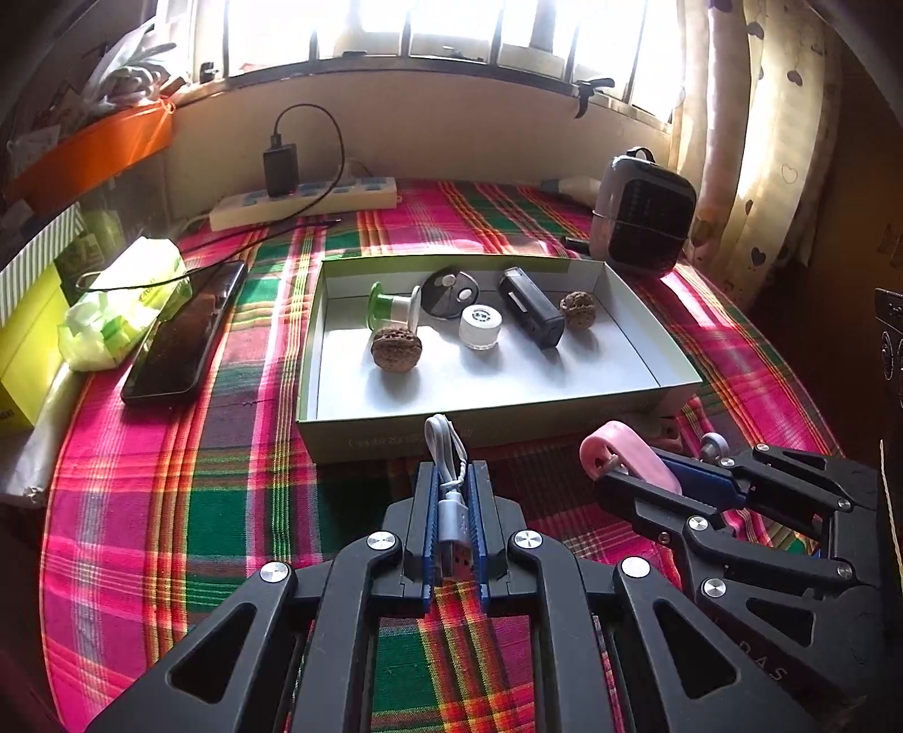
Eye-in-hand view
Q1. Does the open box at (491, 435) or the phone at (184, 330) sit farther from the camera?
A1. phone

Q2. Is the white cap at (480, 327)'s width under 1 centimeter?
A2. No

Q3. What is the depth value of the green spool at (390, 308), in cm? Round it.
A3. 21

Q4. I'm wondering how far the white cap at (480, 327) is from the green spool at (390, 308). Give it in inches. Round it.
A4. 2

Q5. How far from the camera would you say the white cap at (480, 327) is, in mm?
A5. 218

